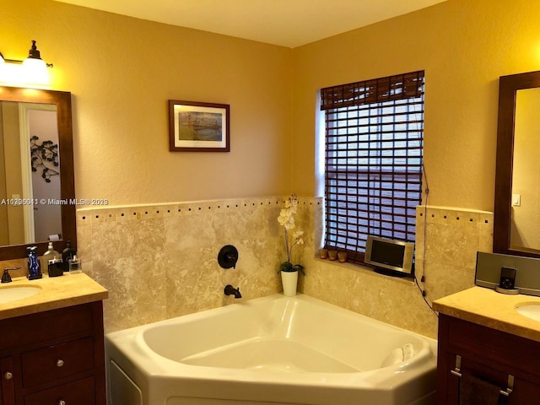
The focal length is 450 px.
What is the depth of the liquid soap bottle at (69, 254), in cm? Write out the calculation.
Edges: (68, 240), (65, 271)
Actual span ≈ 17.0 cm
Span in pixels = sqrt((68 - 65)^2 + (271 - 240)^2) = 31 px
Depth = focal length * actual span / span in pixels = 450 * 17.0 / 31 = 246.8 cm
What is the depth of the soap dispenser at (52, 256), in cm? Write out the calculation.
Edges: (51, 241), (47, 274)
Actual span ≈ 17.9 cm
Span in pixels = sqrt((51 - 47)^2 + (274 - 241)^2) = 33 px
Depth = focal length * actual span / span in pixels = 450 * 17.9 / 33 = 244.1 cm
